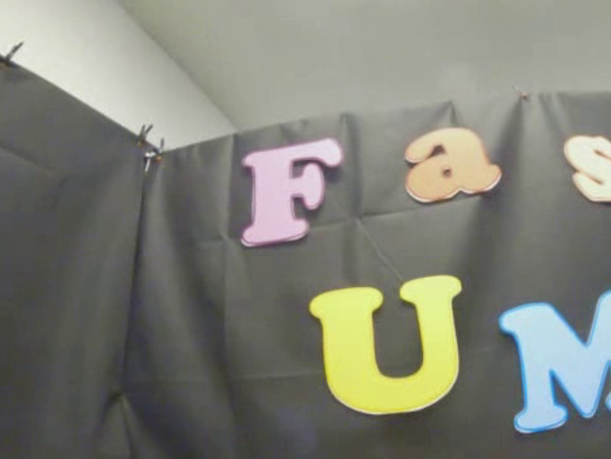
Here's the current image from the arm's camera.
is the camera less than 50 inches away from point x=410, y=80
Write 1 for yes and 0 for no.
0
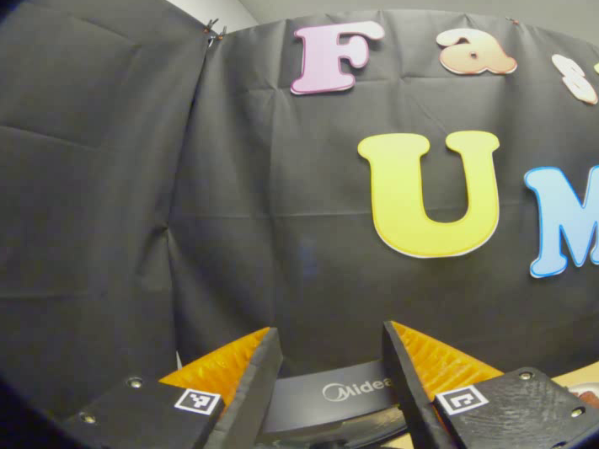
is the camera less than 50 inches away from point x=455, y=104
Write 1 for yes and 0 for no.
1
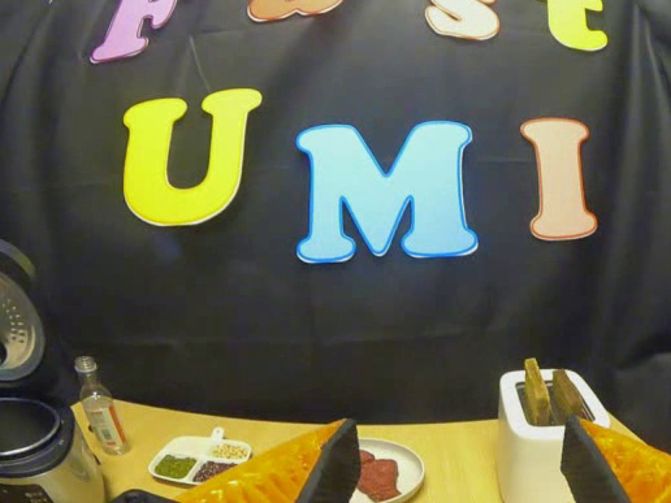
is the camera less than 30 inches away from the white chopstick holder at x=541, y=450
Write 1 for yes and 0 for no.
1
